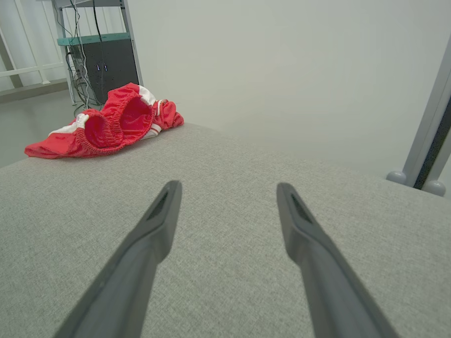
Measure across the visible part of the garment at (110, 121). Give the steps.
Physical size ~ 27.2 cm
Edges: (28, 155), (165, 100)
Size in the image = sqrt((165 - 28)**2 + (155 - 100)**2) = 148 px
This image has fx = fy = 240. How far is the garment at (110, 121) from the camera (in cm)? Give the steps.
Distance = focal length * physical size / size in the image = 240 * 27.2 / 148 = 44.1 cm
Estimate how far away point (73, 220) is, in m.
0.259
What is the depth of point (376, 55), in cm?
49.0
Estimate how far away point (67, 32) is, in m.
1.792
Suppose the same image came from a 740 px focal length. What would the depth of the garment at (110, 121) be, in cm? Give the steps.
Distance = focal length * physical size / size in the image = 740 * 27.2 / 148 = 136.0 cm
